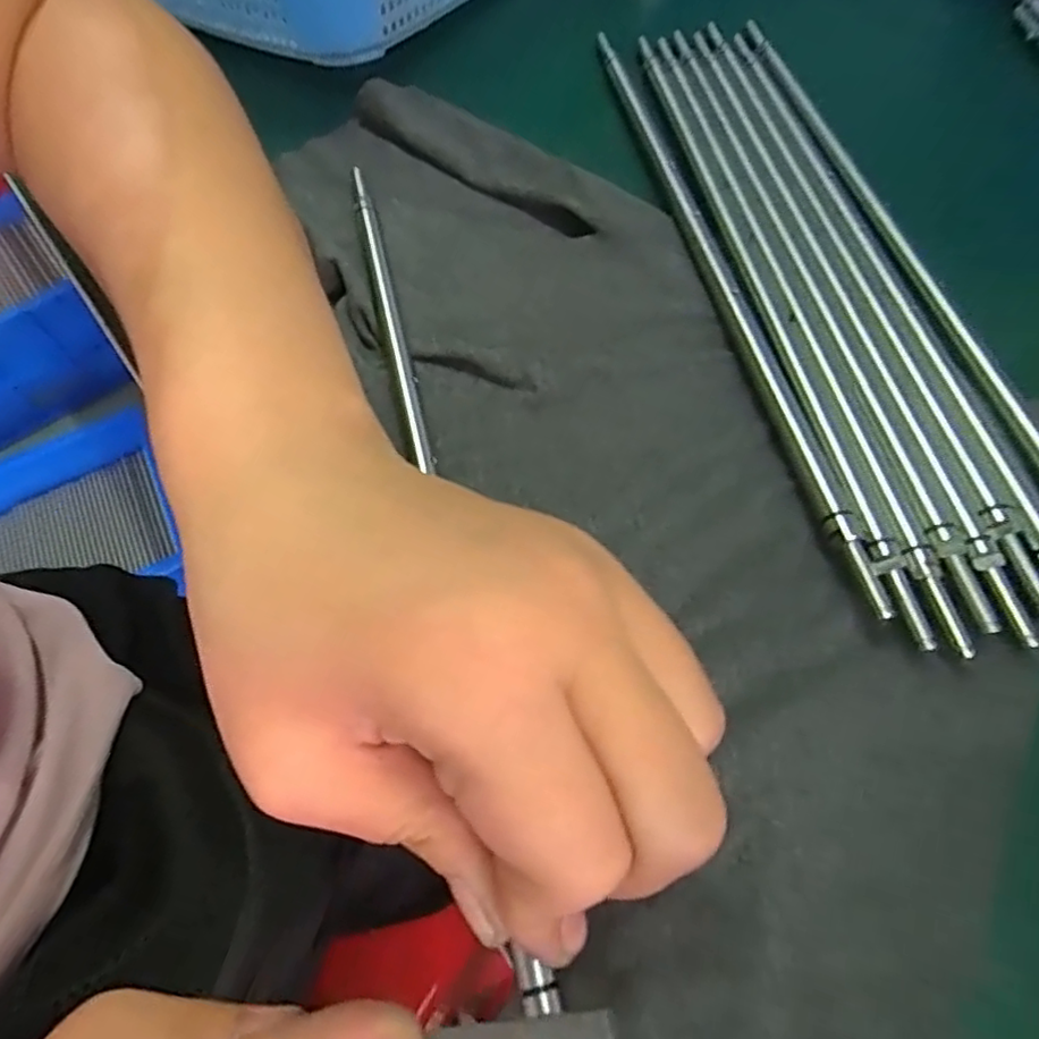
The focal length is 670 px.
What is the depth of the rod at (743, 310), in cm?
21.9
